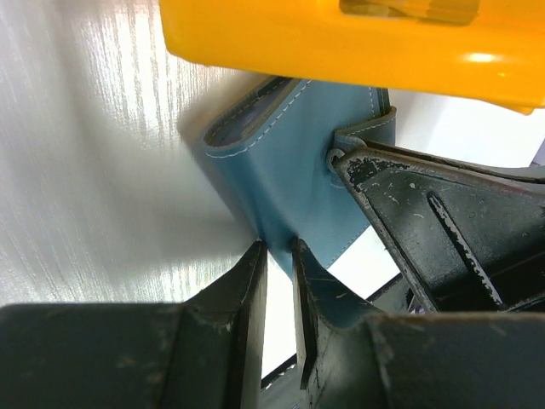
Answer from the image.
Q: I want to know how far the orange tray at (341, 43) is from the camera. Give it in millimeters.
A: around 59 mm
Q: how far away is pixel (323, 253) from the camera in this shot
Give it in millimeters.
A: around 174 mm
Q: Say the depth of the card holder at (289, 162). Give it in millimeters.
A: around 120 mm
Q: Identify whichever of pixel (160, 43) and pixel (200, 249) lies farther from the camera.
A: pixel (200, 249)
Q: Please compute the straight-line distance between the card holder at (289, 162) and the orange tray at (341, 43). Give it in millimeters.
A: around 63 mm
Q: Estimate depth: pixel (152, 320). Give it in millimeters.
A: around 34 mm
